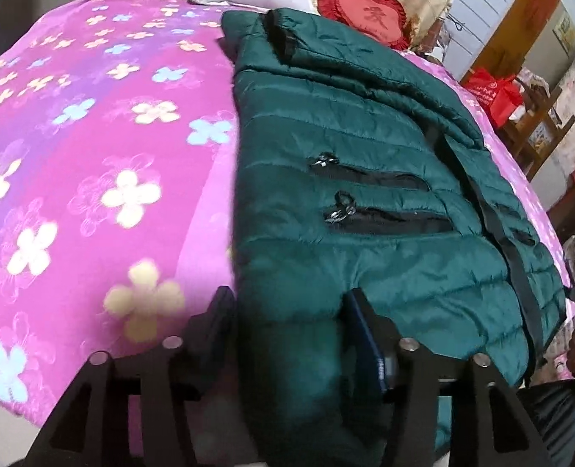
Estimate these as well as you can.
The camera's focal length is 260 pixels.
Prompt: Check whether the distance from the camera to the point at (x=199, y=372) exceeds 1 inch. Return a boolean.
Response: True

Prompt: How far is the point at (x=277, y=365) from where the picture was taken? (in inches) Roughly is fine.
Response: 4 inches.

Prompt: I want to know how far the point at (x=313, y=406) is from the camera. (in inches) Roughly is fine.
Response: 3 inches.

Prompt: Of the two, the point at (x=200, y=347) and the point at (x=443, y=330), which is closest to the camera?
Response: The point at (x=200, y=347).

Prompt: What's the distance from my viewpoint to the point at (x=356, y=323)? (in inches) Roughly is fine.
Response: 4 inches.

